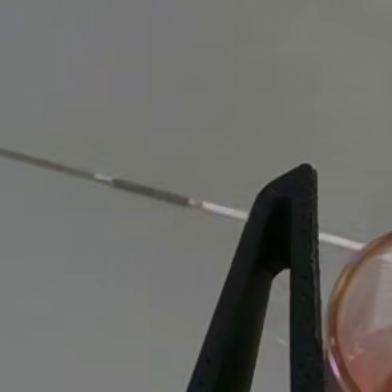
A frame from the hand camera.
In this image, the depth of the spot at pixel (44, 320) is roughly 486 millimeters.
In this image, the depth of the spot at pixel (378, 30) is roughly 498 millimeters.
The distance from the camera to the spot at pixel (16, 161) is 469 millimeters.
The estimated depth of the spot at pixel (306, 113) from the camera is 497 millimeters.
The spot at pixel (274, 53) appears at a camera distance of 488 millimeters.
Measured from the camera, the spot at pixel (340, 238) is 514 millimeters away.
